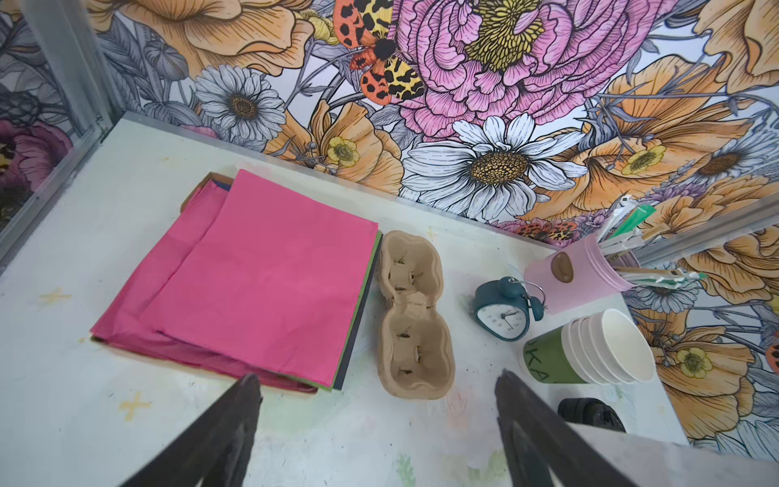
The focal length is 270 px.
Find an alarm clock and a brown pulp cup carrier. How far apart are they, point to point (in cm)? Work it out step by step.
Alarm clock: at (501, 307), depth ≈ 44.2 cm
Brown pulp cup carrier: at (415, 339), depth ≈ 39.8 cm
Difference in the image plane ≈ 14.9 cm
Depth difference = 44.2 − 39.8 = 4.4 cm
Total distance = √(difference in the image plane² + depth difference²) = √(14.9² + 4.4²) = 15.5 cm
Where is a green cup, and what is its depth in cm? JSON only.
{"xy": [550, 369], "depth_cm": 42.6}
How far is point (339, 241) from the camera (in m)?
0.365
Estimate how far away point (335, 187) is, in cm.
49.1
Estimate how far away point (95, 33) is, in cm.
34.5
